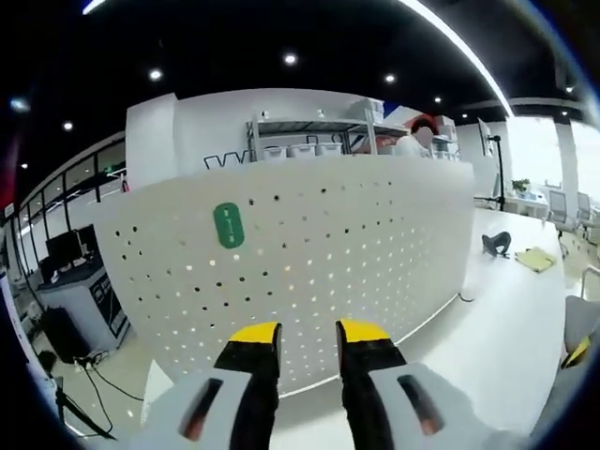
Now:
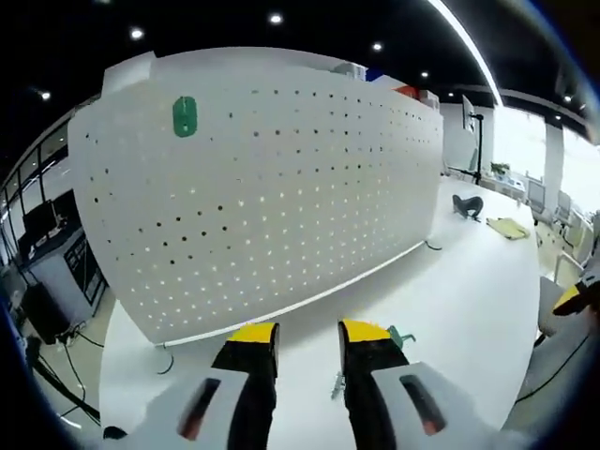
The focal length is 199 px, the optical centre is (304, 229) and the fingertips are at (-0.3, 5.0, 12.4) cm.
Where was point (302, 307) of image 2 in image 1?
[333, 380]
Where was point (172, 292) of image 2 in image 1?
[210, 353]
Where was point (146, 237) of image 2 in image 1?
[183, 301]
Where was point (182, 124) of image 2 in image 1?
[228, 234]
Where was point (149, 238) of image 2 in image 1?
[186, 302]
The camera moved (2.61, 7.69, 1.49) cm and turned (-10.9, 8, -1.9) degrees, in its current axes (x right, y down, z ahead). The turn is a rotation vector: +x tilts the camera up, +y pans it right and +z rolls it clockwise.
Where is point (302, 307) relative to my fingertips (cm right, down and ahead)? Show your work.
Same point in image 1: (333, 380)
Lens distortion: too large to triangulate
Depth by eye ≈ 33.5 cm
Right of the camera ≈ -0.5 cm
Down from the camera ≈ 13.8 cm
From the fingertips = (right, down, depth) - fingertips = (-0.5, 13.8, 33.5) - (-0.3, 5.0, 12.4) = (-0.2, 8.8, 21.1) cm
Would the fingertips close on that exact spot? no
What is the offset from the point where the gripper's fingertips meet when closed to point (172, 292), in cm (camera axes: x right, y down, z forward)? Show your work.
Same point in image 1: (210, 353)
Lens distortion: too large to triangulate
Depth by eye ≈ 21.5 cm
Right of the camera ≈ -18.0 cm
Down from the camera ≈ 8.6 cm
From the fingertips = (right, down, depth) - fingertips = (-18.0, 8.6, 21.5) - (-0.3, 5.0, 12.4) = (-17.7, 3.6, 9.1) cm
Would the fingertips close on that exact spot? no
